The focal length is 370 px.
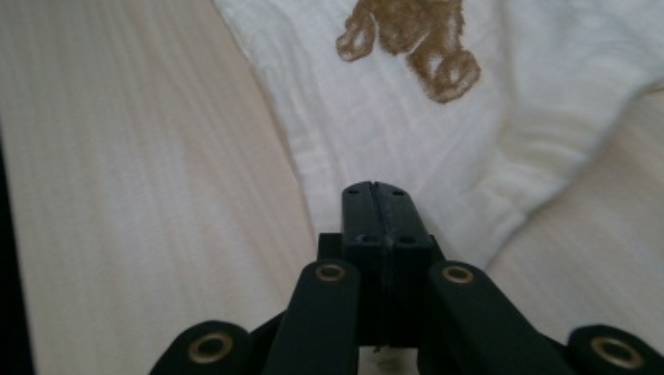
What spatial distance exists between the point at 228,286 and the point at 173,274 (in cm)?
2.0

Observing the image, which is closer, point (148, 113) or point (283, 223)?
point (283, 223)

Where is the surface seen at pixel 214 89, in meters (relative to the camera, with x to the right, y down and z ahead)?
(-0.047, -0.039, 0.150)

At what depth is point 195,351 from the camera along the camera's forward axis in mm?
56

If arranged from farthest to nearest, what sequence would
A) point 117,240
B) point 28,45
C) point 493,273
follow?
point 28,45 → point 117,240 → point 493,273

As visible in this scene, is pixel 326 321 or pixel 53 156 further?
pixel 53 156

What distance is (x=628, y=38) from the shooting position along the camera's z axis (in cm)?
13.2

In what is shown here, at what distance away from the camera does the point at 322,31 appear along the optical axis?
15.3 cm

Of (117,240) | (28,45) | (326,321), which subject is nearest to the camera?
(326,321)

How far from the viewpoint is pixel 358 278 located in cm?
6.9

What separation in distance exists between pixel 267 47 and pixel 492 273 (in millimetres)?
121

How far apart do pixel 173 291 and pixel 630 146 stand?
151 millimetres

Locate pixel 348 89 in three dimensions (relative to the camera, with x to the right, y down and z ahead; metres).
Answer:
(0.006, -0.037, 0.139)

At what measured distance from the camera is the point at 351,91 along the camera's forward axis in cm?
13.9

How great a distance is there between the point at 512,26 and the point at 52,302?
191mm

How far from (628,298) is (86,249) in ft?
0.551

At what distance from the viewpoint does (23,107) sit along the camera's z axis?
0.163m

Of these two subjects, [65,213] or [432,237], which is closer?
[432,237]

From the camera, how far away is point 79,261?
0.419 feet

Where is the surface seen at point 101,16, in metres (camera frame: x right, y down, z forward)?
(-0.113, -0.084, 0.181)

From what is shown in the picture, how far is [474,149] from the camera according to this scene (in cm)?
12.2

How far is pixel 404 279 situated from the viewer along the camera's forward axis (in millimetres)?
75

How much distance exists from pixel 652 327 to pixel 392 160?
8.3 cm
